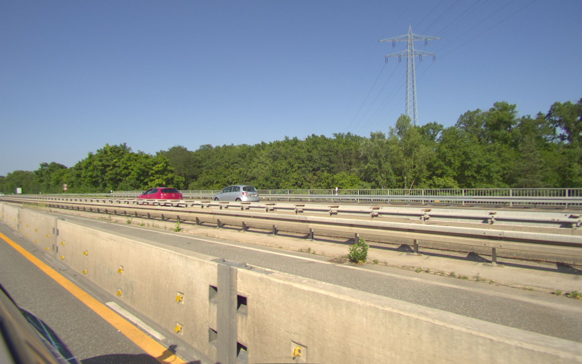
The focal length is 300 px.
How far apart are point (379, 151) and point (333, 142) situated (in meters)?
13.8

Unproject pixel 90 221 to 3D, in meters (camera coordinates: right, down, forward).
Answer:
(-9.71, 1.97, 14.99)

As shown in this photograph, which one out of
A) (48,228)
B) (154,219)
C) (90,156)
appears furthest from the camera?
(90,156)

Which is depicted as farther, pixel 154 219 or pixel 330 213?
pixel 154 219

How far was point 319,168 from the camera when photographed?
52329 mm

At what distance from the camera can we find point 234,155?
222 feet

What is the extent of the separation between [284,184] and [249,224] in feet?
123

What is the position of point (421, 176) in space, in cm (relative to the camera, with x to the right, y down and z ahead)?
(2057, -66, 4618)

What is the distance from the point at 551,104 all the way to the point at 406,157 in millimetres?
33350

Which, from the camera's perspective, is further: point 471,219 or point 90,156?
point 90,156

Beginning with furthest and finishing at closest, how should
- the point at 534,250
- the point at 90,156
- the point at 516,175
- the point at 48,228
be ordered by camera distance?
the point at 90,156 → the point at 516,175 → the point at 48,228 → the point at 534,250

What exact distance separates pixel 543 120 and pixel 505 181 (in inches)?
543

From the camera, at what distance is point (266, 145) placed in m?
64.2

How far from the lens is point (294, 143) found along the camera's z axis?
209ft

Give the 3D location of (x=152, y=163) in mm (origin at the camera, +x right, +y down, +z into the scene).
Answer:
(-25322, -3153, 57096)

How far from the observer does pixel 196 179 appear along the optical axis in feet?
241

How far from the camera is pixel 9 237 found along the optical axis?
388 inches

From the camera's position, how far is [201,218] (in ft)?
34.5

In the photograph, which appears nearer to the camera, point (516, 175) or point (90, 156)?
point (516, 175)

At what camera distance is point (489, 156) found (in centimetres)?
4225

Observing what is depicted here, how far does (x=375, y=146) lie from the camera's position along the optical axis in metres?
45.6

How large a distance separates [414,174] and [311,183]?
53.0 feet

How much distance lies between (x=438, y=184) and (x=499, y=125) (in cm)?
2176
